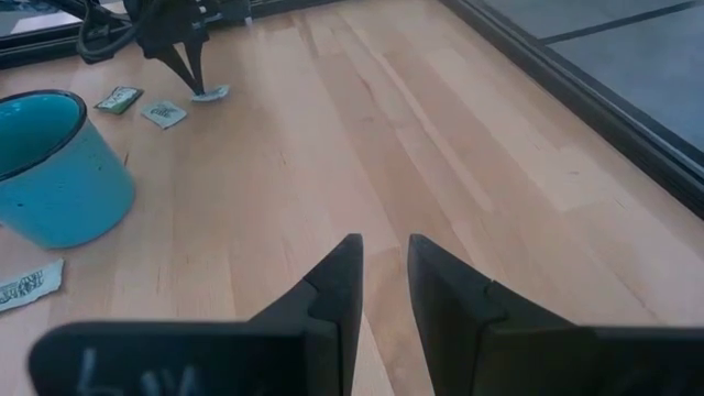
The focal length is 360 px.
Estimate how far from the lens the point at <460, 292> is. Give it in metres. 0.070 metres
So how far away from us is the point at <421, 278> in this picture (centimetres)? 9.3 centimetres
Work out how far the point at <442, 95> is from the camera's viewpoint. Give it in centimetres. 41.0 centimetres
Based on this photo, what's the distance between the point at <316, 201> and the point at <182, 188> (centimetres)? 13.3 centimetres
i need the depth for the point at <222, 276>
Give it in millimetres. 277 millimetres
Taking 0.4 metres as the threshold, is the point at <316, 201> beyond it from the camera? no
